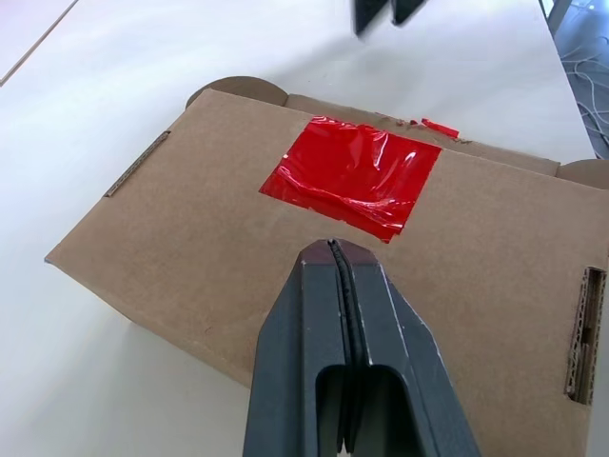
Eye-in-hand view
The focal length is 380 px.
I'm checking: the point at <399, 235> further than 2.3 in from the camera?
yes

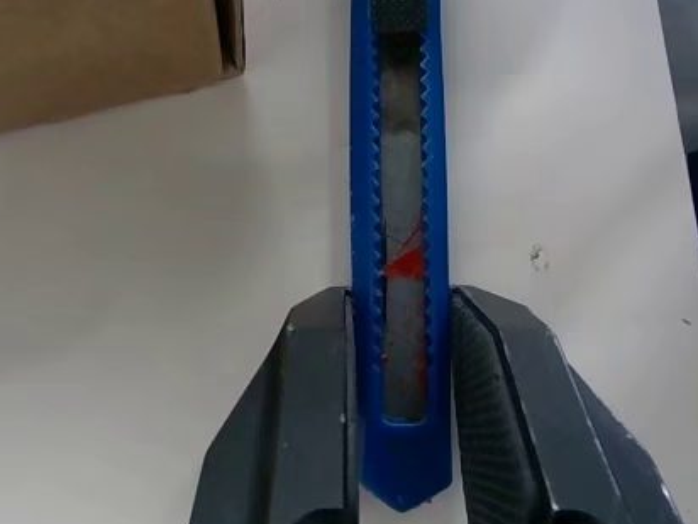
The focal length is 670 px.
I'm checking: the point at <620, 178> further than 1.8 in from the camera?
yes

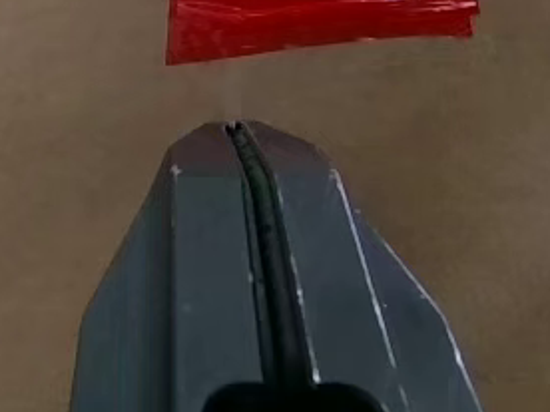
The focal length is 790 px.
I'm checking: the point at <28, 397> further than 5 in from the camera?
no

